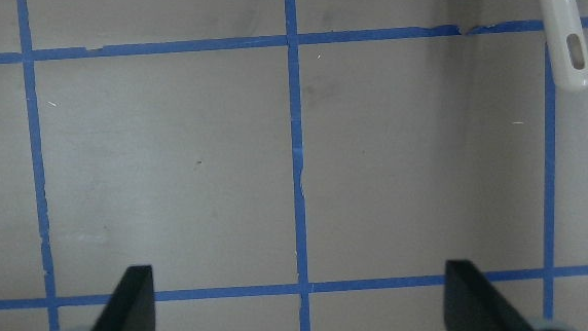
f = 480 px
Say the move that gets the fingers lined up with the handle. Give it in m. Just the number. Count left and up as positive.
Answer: -0.214, +0.082
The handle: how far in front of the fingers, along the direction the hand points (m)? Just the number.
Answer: 0.207
